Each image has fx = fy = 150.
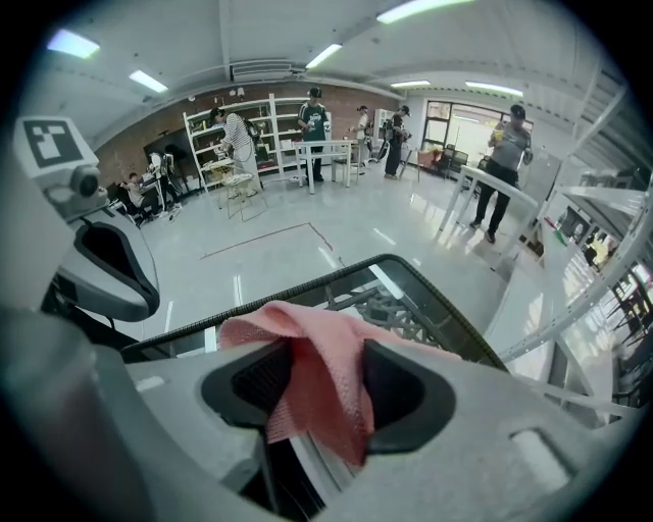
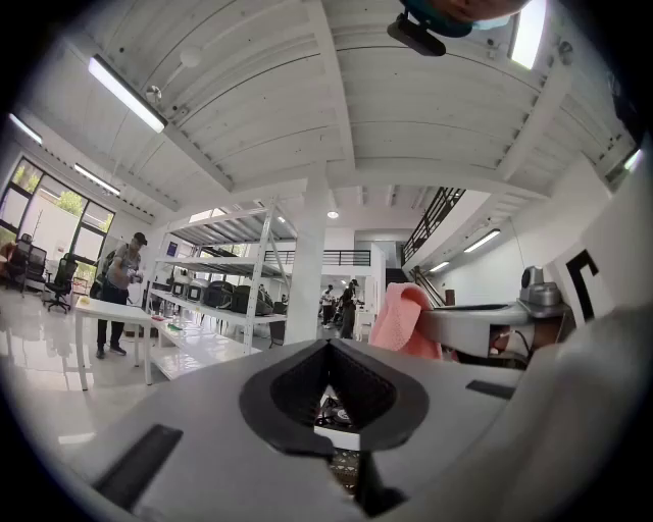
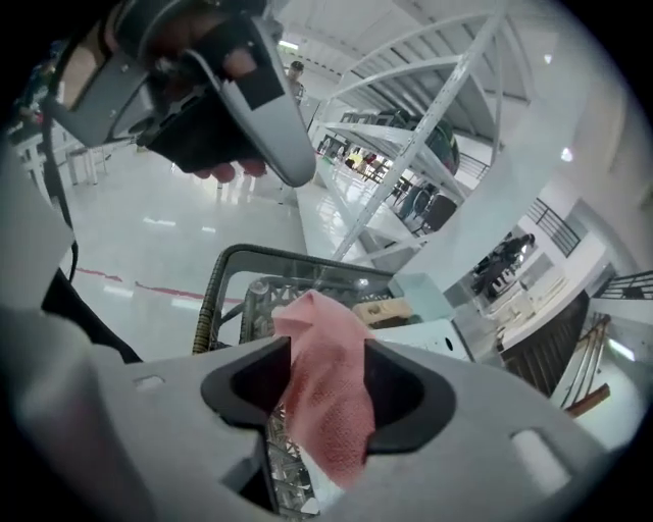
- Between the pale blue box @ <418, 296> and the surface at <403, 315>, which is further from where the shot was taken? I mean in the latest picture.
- the pale blue box @ <418, 296>
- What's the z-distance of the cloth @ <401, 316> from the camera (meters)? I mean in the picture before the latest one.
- ~0.13 m
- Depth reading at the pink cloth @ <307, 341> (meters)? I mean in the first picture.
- ~0.09 m
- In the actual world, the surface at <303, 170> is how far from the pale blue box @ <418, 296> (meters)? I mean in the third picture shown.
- ~0.45 m
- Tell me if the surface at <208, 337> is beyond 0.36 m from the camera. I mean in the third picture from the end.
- no
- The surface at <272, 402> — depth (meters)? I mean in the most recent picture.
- ~0.07 m
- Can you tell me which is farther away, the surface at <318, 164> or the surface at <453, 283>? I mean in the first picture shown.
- the surface at <318, 164>
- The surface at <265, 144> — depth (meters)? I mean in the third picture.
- ~0.06 m
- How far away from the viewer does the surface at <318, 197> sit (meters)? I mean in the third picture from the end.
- ~2.22 m
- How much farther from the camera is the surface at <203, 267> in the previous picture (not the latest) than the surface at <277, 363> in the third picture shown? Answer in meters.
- 1.45 m
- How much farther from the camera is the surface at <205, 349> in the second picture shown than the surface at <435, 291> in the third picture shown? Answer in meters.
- 0.70 m
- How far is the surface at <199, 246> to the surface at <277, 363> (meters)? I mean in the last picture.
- ~1.23 m
